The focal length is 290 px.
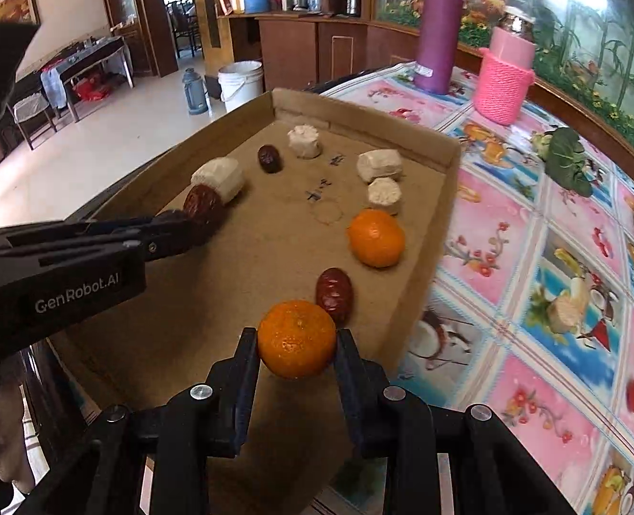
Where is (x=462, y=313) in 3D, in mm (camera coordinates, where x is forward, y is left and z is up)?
(171, -95, -35)

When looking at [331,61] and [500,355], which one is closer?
[500,355]

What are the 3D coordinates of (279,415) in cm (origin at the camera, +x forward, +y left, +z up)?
(13.1, 1.8, -7.9)

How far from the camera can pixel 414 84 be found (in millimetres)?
406

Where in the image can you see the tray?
(422, 260)

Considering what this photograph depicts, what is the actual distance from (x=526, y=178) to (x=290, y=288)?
0.973 ft

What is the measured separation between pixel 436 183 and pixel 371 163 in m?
0.07

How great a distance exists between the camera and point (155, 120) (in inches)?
75.35

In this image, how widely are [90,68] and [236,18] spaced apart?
210.9 cm

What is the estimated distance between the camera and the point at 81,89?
2.41 meters

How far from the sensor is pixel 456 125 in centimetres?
32.4

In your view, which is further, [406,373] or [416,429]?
[406,373]

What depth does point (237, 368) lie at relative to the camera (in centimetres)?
9.0

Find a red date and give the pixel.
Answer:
(335, 288)

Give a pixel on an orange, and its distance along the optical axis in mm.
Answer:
[296,338], 105 mm

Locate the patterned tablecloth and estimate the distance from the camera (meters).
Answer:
(513, 236), 0.212 meters

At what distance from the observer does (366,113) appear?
0.831 feet

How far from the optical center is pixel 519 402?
13.3 cm

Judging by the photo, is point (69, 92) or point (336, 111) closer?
point (336, 111)

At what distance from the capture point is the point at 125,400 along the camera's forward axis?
0.12m

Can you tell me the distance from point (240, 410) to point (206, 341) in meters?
0.09
